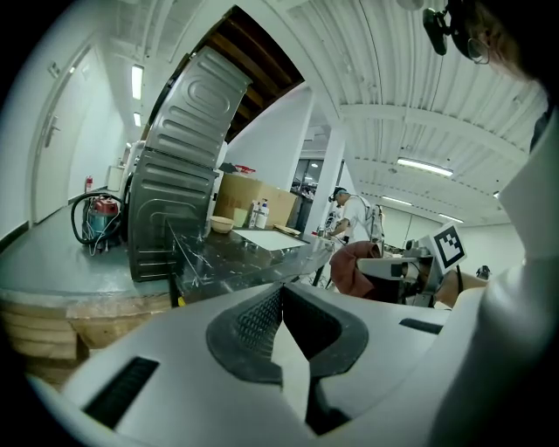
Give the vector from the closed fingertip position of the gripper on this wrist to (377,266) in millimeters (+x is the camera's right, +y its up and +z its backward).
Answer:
(141, -16, -60)

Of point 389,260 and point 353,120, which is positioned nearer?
point 389,260

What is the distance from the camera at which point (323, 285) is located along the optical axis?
1.610 meters

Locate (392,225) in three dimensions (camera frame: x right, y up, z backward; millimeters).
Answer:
(4027, -150, -3903)

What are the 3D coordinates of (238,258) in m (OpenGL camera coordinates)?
(-0.121, -0.107, -0.360)

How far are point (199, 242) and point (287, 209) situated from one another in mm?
980

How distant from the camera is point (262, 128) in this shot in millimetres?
1800

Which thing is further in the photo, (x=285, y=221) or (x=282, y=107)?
(x=282, y=107)

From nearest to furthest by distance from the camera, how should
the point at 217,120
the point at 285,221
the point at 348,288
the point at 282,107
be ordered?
the point at 348,288, the point at 217,120, the point at 285,221, the point at 282,107

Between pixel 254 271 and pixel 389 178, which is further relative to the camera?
pixel 389 178

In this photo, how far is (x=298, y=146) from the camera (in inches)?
57.44

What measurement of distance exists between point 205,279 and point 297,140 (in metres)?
1.686

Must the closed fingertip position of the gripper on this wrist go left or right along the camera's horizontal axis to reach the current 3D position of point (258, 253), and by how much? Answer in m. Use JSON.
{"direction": "left", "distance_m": 0.084}

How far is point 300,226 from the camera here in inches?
90.18

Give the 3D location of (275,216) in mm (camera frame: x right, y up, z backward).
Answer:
(-42, 41, -1167)

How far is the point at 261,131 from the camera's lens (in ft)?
5.904

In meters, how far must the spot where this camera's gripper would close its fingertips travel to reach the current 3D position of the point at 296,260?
0.395

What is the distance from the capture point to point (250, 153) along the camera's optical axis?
73.99 inches

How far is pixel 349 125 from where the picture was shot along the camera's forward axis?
2074mm

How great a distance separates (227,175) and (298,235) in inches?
33.27

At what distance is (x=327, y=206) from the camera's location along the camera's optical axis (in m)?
2.120

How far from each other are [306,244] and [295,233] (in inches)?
8.46

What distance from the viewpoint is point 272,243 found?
623 mm

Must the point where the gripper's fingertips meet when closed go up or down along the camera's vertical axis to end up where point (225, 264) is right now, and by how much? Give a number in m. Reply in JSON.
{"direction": "down", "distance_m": 0.054}

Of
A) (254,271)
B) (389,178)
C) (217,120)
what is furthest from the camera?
(389,178)

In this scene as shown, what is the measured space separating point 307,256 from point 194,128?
99.9 centimetres

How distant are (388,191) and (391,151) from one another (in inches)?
89.45
